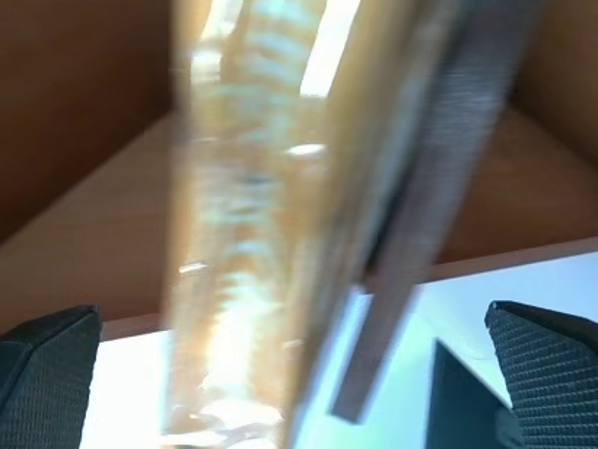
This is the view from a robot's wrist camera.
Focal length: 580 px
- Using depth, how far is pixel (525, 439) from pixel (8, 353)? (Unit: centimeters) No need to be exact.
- 8 centimeters
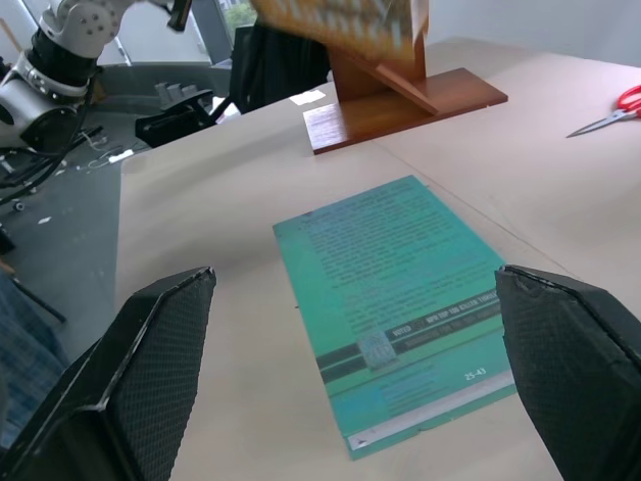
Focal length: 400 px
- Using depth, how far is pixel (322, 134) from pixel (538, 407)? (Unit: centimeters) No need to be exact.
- 58 centimeters
